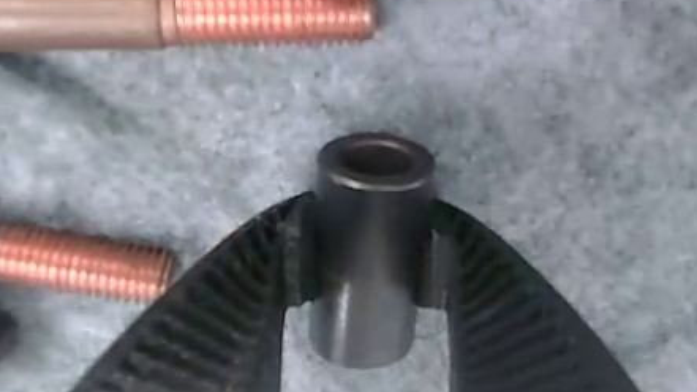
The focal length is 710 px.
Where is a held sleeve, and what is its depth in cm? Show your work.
Pixel: (369, 271)
Opposite edges: (368, 366), (390, 133)
Span in the image = √((390 − 368)² + (366 − 133)²) = 234 px
Physical span ≈ 3.8 cm
Distance = focal length × physical span ÷ span in the image = 710 × 3.8 ÷ 234 = 11.5 cm
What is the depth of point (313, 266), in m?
0.112
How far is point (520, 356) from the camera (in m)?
0.090
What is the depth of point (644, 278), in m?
0.128
